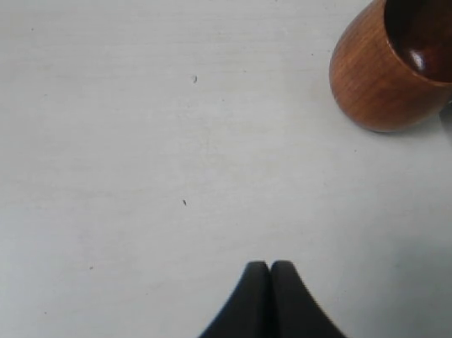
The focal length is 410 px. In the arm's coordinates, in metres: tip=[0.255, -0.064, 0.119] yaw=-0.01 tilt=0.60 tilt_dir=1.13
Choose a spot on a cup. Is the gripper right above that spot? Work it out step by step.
Cup: pixel (396, 75)
Going straight down, the gripper lands at: (208, 275)
Offset right in the picture ≈ 0.083 m
Offset up in the picture ≈ 0.102 m
Picture right, in the arm's axes = (cos(yaw), sin(yaw)) = (cos(-0.01), sin(-0.01)) = (1.000, -0.010)
Picture up, in the arm's axes = (-sin(yaw), cos(yaw)) = (0.010, 1.000)
Move = offset right × picture right + offset up × picture up = 0.083 × (1.000, -0.010) + 0.102 × (0.010, 1.000) = (0.084, 0.101) m
Target = tip + move = (0.255, -0.064) + (0.084, 0.101) = (0.339, 0.037) m
Length of the move = √(0.084² + 0.101²) = 0.131 m
Lined up (within 0.02 m)? 0.131 ≥ 0.02, so no
